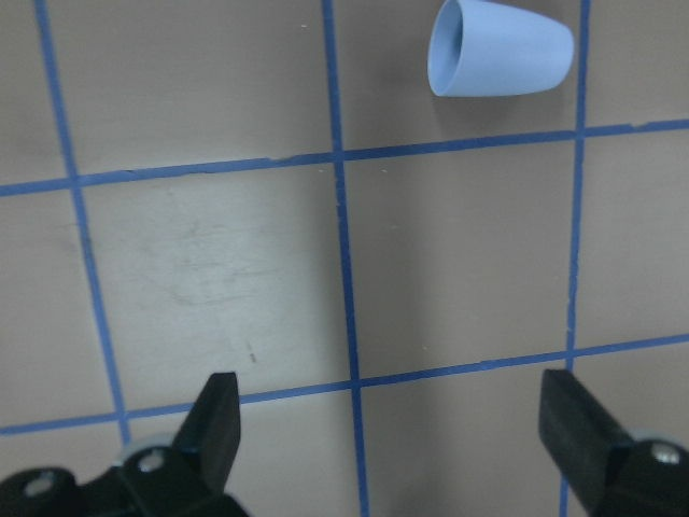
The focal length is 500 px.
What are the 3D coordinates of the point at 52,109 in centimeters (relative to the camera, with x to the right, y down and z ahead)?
(-21.3, -10.4, 35.4)

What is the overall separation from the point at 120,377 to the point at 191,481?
0.359m

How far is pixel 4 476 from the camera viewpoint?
0.406 meters

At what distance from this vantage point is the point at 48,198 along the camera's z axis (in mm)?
366

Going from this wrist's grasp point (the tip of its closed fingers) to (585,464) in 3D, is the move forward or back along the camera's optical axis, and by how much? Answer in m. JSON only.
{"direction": "back", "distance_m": 0.044}

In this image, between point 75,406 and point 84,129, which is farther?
point 75,406

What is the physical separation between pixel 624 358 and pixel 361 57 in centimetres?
44.2

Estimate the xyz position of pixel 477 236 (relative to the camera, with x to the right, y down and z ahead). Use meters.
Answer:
(0.117, -0.019, 0.476)

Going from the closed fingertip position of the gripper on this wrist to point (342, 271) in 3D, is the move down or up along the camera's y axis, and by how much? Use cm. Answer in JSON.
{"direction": "up", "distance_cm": 2.5}

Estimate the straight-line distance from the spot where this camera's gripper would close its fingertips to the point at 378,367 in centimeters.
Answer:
31.9

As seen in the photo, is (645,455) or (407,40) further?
(407,40)

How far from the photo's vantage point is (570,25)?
1.531ft

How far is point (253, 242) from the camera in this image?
1.361 ft

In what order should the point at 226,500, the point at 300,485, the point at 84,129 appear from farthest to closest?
the point at 300,485 > the point at 84,129 > the point at 226,500

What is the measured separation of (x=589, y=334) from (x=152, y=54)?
1.636ft

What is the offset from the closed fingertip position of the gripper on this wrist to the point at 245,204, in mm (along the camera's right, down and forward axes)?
(-98, -81, 247)

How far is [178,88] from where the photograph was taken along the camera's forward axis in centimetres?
37.5

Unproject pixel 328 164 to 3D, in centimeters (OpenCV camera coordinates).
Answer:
(-2.0, -7.7, 41.8)

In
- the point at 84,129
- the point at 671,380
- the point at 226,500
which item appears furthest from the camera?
the point at 671,380

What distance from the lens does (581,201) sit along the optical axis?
0.510 meters

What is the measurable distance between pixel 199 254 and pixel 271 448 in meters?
0.188

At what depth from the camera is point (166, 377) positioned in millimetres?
419

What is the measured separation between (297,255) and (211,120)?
5.02 inches

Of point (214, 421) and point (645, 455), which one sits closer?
point (645, 455)

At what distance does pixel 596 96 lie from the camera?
49.2cm

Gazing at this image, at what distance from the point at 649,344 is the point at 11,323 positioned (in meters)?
0.630

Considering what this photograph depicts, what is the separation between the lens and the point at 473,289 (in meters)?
0.486
